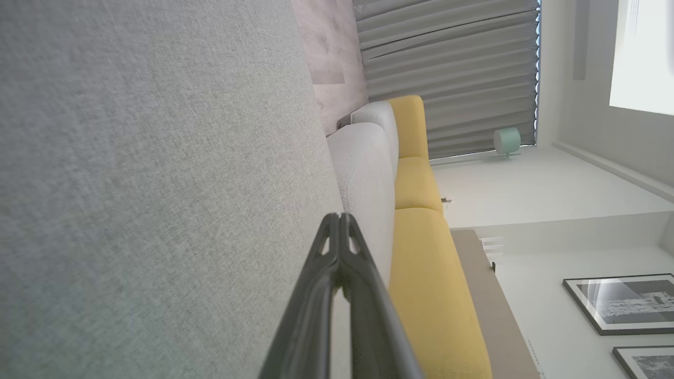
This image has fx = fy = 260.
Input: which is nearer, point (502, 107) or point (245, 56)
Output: point (245, 56)
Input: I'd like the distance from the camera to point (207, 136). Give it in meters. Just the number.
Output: 0.15
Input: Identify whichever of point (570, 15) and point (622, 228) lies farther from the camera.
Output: point (570, 15)
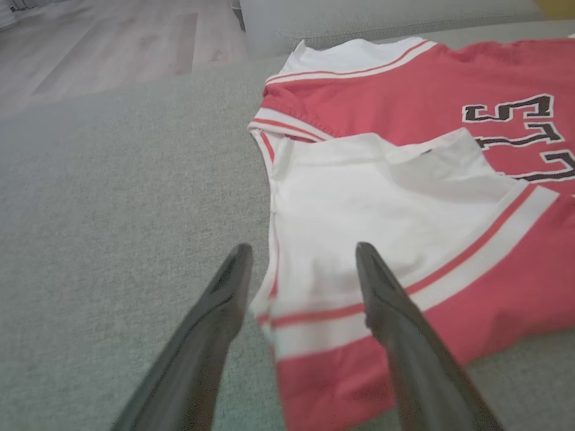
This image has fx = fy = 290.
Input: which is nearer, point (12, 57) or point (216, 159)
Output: point (216, 159)
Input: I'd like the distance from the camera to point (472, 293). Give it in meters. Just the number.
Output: 0.12
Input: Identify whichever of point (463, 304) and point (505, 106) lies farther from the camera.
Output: point (505, 106)
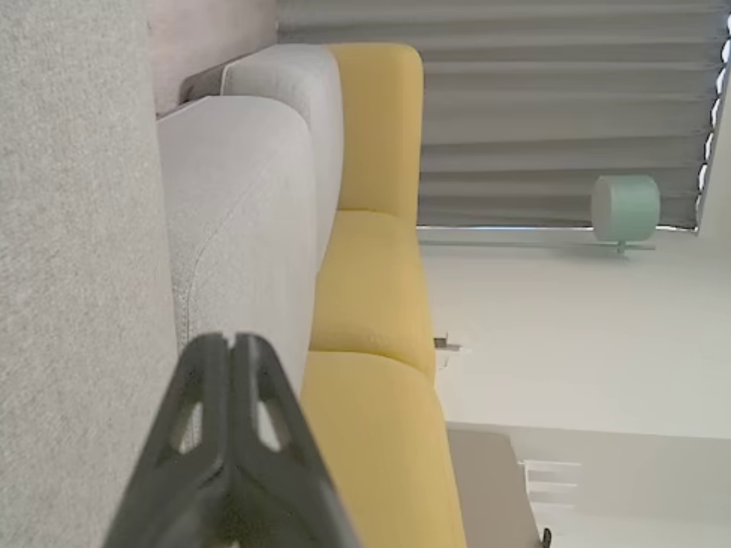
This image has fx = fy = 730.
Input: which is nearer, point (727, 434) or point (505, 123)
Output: point (727, 434)
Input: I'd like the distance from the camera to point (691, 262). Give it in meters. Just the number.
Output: 3.47
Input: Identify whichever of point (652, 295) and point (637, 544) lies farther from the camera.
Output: point (652, 295)
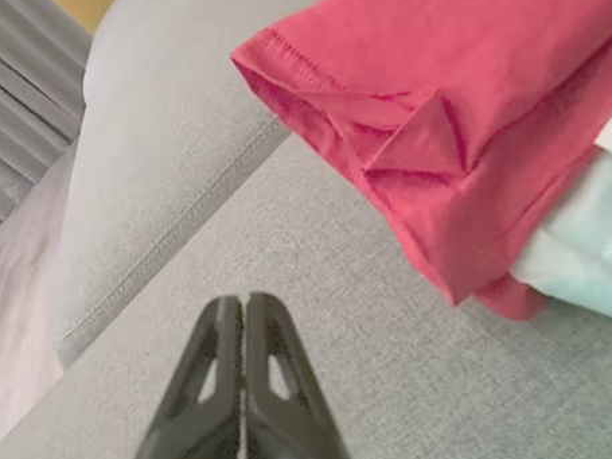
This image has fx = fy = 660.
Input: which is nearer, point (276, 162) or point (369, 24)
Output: point (369, 24)
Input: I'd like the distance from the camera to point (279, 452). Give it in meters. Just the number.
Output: 0.07
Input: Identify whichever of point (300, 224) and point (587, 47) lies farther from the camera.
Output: point (300, 224)
